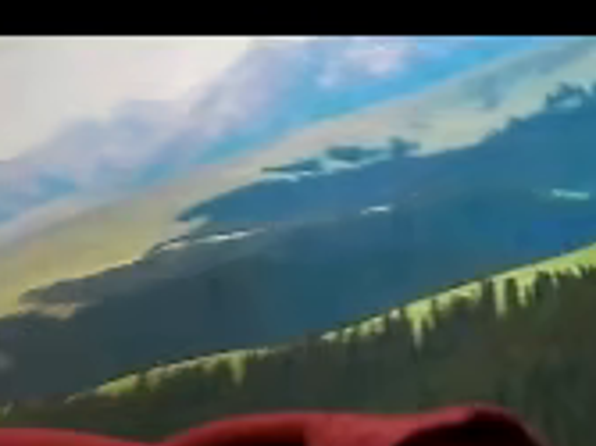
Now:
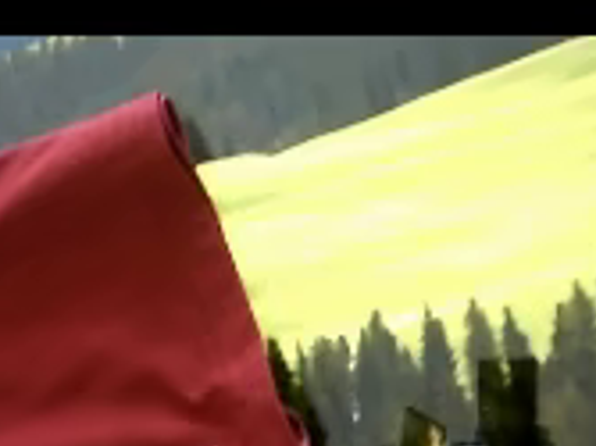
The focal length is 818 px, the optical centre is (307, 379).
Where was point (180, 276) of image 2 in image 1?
out of view
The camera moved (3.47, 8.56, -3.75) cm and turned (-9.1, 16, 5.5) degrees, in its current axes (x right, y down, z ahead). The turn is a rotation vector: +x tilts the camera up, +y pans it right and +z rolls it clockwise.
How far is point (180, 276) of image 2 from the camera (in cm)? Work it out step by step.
In image 1: out of view, so can't triangulate
Depth ≈ 38.9 cm
